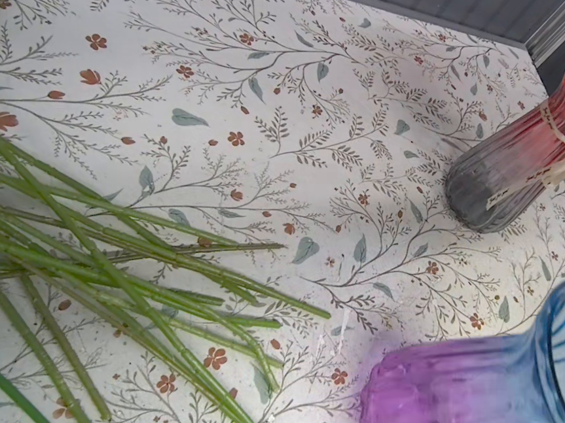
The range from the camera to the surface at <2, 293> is 34.7 centimetres.
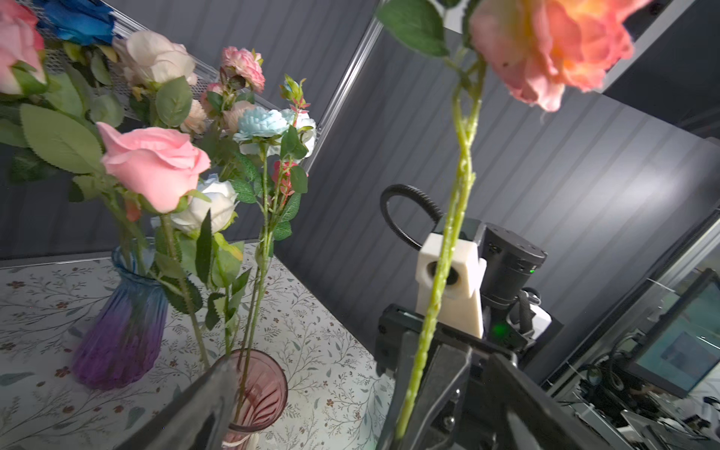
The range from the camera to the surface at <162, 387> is 44.2 centimetres.
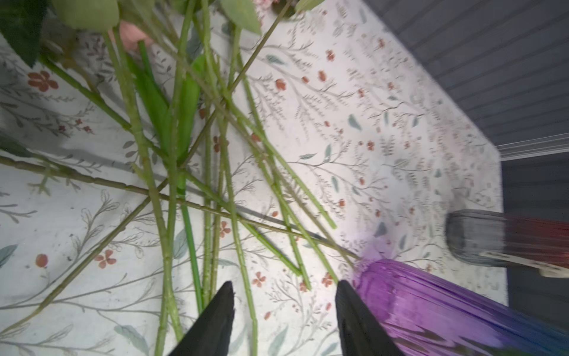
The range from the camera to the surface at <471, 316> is 17.7 centimetres.
